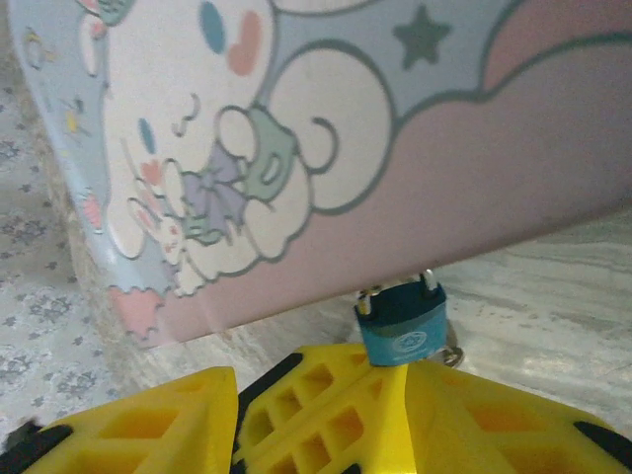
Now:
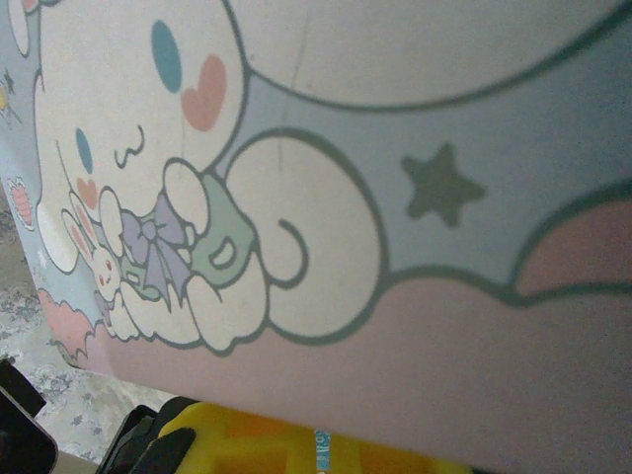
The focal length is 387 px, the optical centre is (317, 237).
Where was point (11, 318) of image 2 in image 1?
[39, 320]
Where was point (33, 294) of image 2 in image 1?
[58, 297]
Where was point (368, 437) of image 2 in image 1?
moved
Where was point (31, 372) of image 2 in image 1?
[59, 370]
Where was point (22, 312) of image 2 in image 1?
[49, 314]
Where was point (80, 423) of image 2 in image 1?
hidden
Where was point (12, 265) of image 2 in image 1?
[38, 271]
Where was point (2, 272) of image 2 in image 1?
[29, 277]
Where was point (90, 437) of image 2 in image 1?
hidden
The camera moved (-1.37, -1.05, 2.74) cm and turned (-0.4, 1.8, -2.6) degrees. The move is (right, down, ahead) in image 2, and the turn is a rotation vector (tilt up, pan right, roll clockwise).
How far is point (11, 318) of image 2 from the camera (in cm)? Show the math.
Same point in image 1: (39, 320)
Lens distortion: small
Without the rotation = (39, 320) rotated by (0.4, -1.8, 2.6) degrees = (17, 306)
Disparity in y = 306 - 318 = -12 px
Pixels from centre = 306 - 237 = 69 px
Depth = (focal length × move down - pixels from centre × move ahead) / disparity = (387 × (-1.05) - 69 × 2.74) / (-12) = (-406.35 - 189.06) / (-12) = -595.41 / (-12) = 49.6 cm
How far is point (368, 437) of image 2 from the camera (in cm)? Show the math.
Same point in image 1: it moved, so can't triangulate
Depth ≈ 5.7 cm
